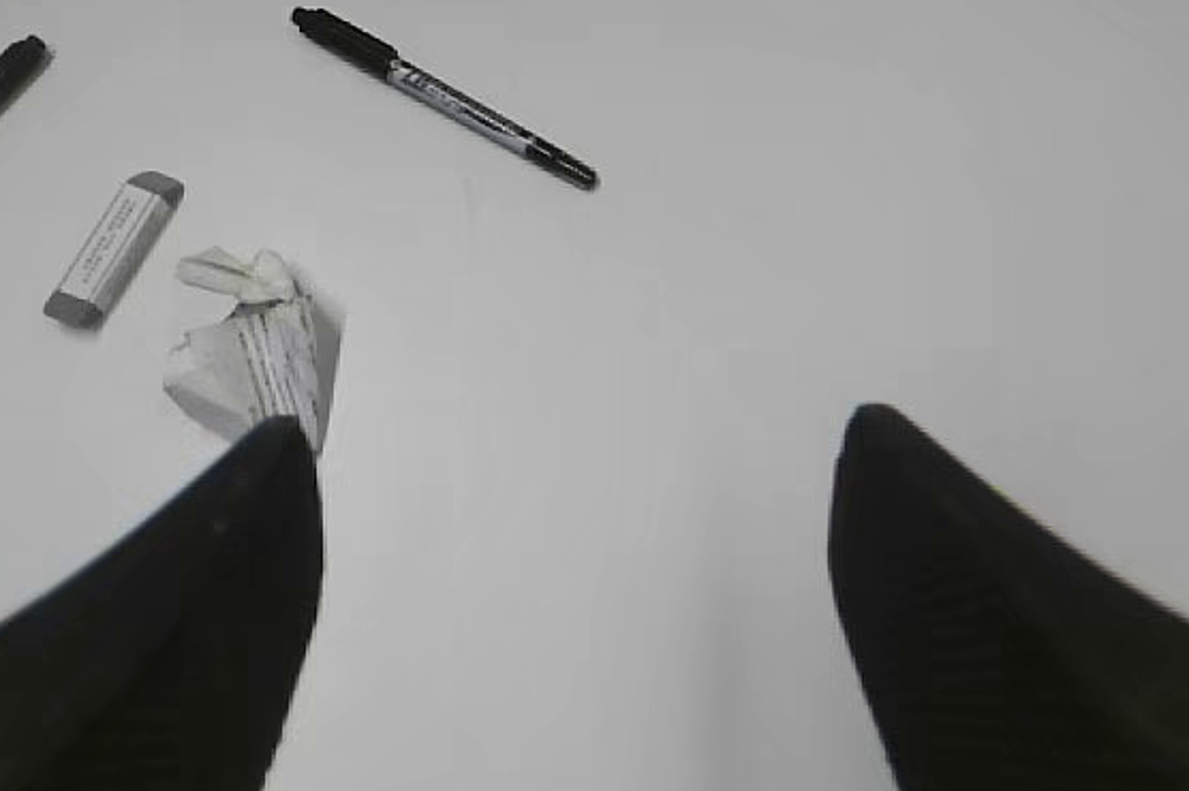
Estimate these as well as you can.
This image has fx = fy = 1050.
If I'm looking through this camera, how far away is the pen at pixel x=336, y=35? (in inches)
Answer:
16.1
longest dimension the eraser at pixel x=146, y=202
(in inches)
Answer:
2.5
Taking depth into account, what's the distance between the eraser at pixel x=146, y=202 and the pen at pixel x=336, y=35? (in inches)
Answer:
3.8
